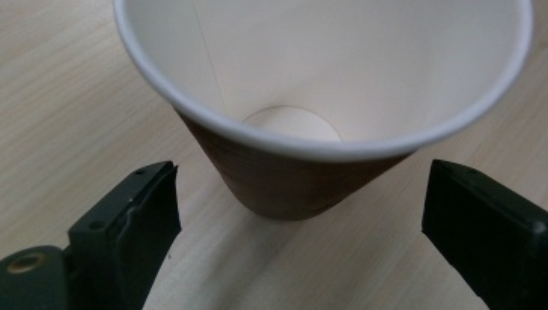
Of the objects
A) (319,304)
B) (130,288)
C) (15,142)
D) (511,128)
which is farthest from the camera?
(511,128)

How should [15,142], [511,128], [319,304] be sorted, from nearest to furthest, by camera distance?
[319,304] → [15,142] → [511,128]

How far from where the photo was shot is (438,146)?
180 millimetres

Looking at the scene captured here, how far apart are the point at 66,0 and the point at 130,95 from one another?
9.0 cm

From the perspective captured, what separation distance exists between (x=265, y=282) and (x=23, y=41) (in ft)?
0.658

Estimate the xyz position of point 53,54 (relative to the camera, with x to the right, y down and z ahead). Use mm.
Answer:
(-132, -60, 192)

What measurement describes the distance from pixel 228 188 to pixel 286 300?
0.059 m

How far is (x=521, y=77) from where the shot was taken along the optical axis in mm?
204

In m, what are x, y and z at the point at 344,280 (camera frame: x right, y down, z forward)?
(0.032, 0.057, 0.149)

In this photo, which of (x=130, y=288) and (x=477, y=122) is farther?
(x=477, y=122)

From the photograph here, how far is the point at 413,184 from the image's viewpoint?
171 millimetres

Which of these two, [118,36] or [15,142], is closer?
[15,142]

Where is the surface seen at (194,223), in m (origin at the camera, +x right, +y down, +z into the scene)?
(-0.038, 0.033, 0.156)

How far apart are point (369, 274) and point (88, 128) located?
161mm

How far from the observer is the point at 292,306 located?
143 millimetres

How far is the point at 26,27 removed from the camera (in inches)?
7.84

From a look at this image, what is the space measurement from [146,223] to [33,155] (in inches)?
4.95

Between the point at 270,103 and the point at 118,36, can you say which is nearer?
the point at 270,103

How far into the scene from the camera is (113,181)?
162 mm

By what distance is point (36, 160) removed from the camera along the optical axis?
164 mm

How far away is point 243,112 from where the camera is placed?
141 mm

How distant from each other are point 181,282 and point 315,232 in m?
0.066

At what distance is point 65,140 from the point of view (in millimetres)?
170
